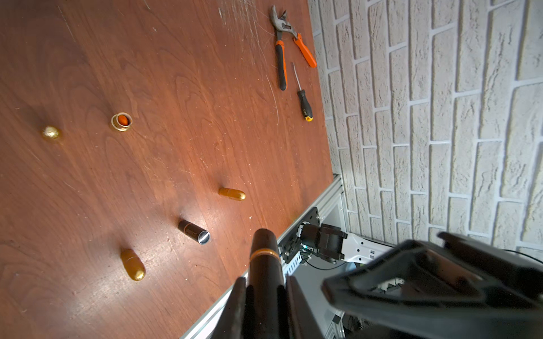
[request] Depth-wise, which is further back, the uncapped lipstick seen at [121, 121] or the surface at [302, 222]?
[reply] The surface at [302, 222] is further.
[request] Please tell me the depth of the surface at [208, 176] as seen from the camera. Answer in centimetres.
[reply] It's 37.4 cm away.
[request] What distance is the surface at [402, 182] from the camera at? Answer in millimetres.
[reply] It's about 637 mm away.
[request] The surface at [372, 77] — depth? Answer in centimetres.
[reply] 58.3 cm, roughly.
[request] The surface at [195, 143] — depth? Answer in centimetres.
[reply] Estimated at 35.2 cm.
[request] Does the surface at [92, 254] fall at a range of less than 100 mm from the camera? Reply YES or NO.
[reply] NO
